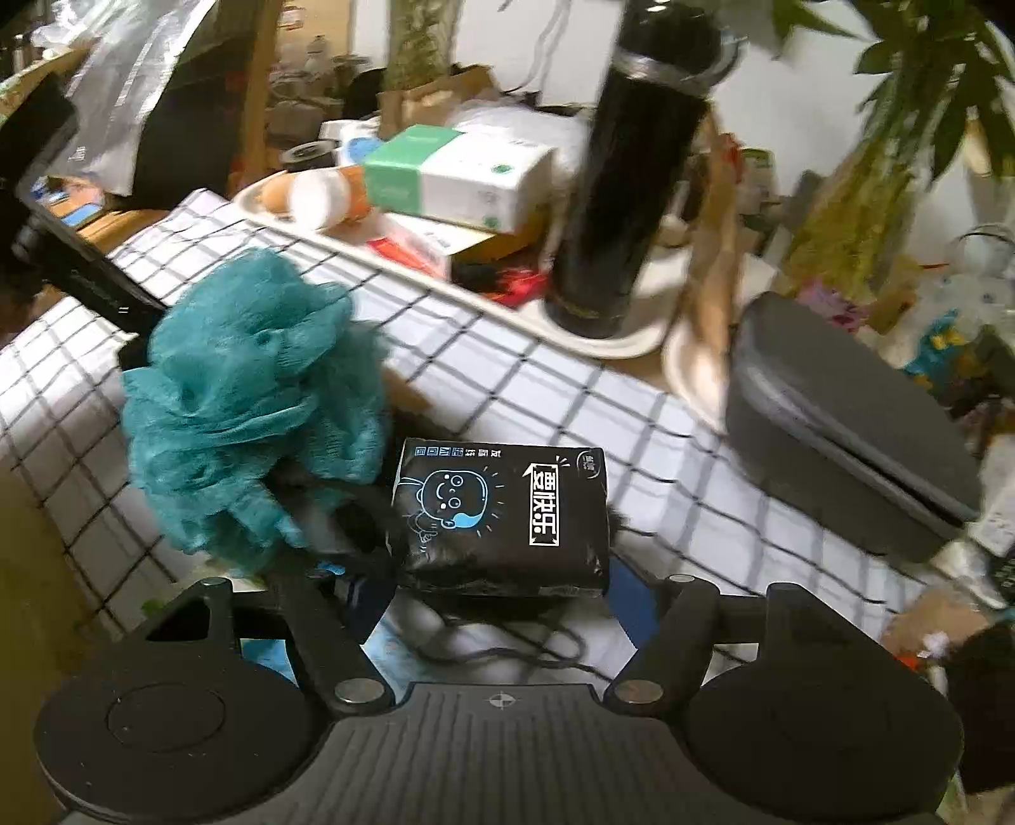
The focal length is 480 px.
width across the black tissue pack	0.062 m
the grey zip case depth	0.210 m
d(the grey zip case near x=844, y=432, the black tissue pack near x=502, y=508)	0.200 m
